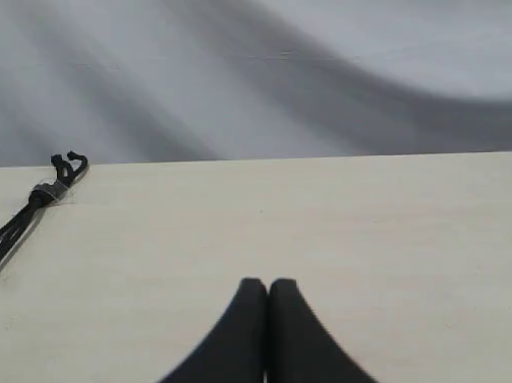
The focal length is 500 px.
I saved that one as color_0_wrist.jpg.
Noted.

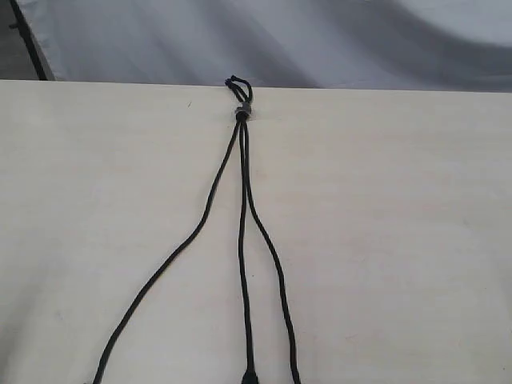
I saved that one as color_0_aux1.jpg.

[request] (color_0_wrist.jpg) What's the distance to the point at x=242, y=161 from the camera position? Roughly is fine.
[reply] Approx. 71 cm
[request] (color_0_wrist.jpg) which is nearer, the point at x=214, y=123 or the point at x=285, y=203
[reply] The point at x=285, y=203
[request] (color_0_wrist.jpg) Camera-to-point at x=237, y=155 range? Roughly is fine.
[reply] Approx. 104 cm
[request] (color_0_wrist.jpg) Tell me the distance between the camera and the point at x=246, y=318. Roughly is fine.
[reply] Approx. 9 cm
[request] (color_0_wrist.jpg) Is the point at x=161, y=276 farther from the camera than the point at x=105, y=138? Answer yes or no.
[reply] No
